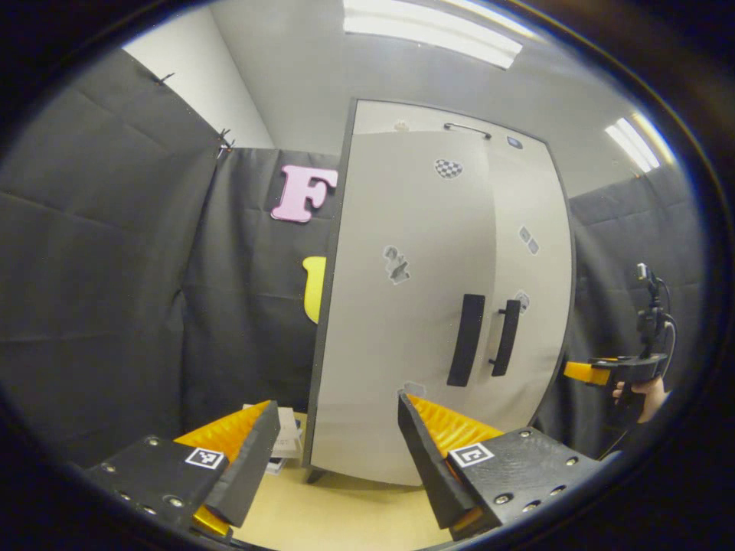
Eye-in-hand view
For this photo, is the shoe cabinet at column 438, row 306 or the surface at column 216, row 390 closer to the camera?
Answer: shoe cabinet at column 438, row 306
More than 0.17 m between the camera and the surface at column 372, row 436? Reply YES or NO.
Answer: YES.
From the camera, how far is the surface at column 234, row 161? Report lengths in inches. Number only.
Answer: 41.3
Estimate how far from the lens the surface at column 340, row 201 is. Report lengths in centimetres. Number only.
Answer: 45.6
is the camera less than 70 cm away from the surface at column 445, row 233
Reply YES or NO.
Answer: YES.
